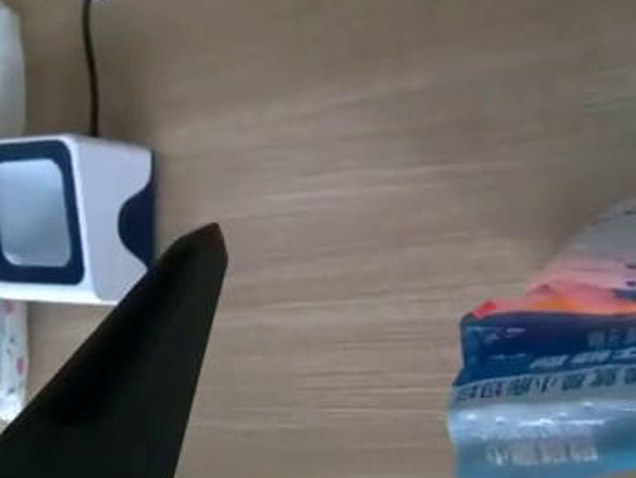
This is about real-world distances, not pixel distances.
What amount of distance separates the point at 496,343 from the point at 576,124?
0.185 m

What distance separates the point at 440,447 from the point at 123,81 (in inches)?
13.47

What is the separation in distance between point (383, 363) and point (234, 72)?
0.722 ft

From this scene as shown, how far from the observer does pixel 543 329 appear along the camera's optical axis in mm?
182

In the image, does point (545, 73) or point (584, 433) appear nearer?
point (584, 433)

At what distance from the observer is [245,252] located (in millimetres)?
409

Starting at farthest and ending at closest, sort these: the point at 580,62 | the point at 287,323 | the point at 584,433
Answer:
the point at 287,323
the point at 580,62
the point at 584,433

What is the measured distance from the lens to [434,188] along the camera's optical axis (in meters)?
0.354

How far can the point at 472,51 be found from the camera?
34.7 cm

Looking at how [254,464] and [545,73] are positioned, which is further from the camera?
[254,464]

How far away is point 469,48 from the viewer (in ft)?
1.143

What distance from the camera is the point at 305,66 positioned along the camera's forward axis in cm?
39.7

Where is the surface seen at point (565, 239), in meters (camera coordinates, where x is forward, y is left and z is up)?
(0.316, -0.138, 0.000)

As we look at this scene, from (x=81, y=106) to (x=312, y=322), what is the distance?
0.250 metres

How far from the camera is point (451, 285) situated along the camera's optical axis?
34.6 centimetres

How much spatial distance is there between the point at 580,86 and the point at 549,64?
22 mm

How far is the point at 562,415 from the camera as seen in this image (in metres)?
0.155

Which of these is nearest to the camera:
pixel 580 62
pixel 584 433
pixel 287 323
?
pixel 584 433

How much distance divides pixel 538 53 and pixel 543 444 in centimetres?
24.5

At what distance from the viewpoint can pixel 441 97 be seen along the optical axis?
1.163ft

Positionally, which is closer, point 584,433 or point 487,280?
point 584,433

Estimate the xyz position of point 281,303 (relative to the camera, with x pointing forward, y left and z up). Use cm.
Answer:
(39.6, 2.2, -4.2)

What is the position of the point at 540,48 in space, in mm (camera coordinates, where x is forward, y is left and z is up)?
(330, -127, 109)
